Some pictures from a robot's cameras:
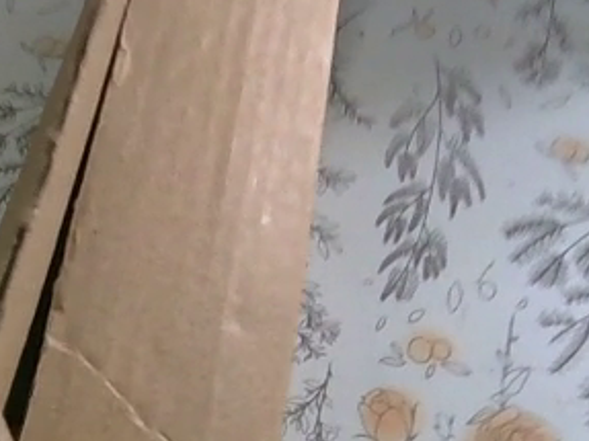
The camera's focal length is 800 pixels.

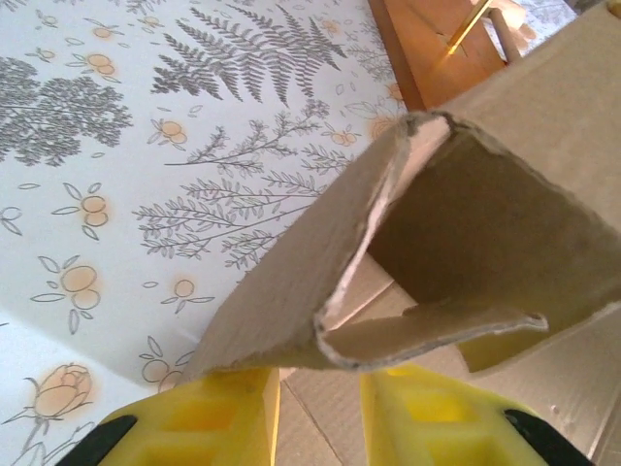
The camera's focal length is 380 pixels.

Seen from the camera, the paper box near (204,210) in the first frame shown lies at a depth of 11.5 cm.
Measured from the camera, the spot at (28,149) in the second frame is 17.8 cm away.
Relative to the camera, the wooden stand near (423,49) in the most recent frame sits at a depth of 31.5 cm.
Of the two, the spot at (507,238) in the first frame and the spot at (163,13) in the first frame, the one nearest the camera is the spot at (163,13) in the first frame.
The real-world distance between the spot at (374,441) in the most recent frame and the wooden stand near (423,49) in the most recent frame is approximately 31.9 cm.
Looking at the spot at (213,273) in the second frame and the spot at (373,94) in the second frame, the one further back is the spot at (373,94) in the second frame.
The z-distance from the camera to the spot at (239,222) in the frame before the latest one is 11.6 cm.
